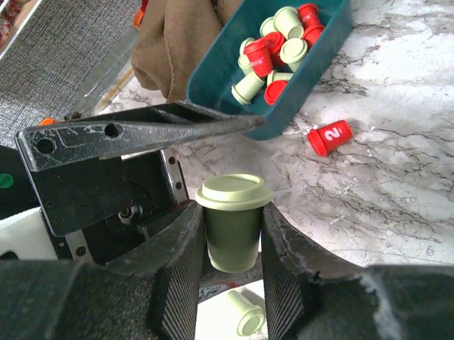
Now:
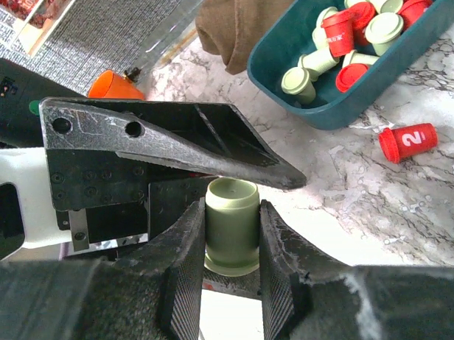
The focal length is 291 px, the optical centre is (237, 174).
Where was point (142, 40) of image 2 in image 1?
[78, 86]
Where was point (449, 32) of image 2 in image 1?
[343, 49]
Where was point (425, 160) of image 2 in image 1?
[346, 149]
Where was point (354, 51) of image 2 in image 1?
[274, 71]
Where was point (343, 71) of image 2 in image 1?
[269, 87]
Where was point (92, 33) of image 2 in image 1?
[24, 84]
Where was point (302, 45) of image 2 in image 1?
[231, 72]
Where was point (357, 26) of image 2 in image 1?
[273, 51]
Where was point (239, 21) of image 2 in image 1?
[171, 58]
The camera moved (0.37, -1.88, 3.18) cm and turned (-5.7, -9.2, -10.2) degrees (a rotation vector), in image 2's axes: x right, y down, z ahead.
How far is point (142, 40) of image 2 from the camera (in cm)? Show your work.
In image 1: (78, 86)
Lens distortion: small
With the camera's turn undone = (78, 86) rotated by (5.7, 9.2, 10.2) degrees = (149, 38)
Disparity in x = 149 - 142 = 7 px, too small to triangulate
Depth by eye: about 66.8 cm
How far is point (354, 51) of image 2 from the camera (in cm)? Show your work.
In image 1: (274, 71)
Lens distortion: small
With the camera's turn undone = (274, 71) rotated by (5.7, 9.2, 10.2) degrees = (347, 46)
Disparity in x = 347 - 354 = -7 px, too small to triangulate
Depth by eye: about 32.2 cm
